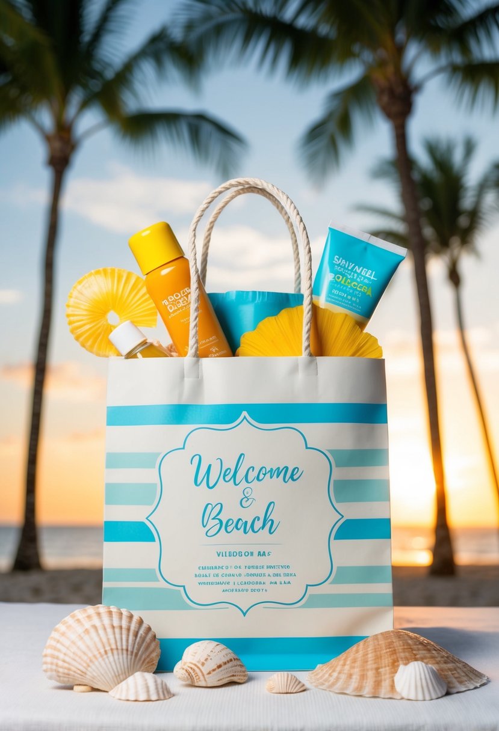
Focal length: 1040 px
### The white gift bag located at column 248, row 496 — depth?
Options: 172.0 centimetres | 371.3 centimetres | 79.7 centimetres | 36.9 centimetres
79.7 centimetres

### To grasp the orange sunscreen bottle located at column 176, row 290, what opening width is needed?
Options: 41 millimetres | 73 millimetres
41 millimetres

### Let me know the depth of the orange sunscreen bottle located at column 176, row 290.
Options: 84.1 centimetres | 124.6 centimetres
84.1 centimetres

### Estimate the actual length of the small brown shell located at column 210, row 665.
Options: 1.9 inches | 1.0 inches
1.9 inches

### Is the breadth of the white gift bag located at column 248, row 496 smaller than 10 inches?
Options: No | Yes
Yes

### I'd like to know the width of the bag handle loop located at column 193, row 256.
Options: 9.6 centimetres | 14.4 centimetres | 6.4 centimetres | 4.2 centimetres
9.6 centimetres

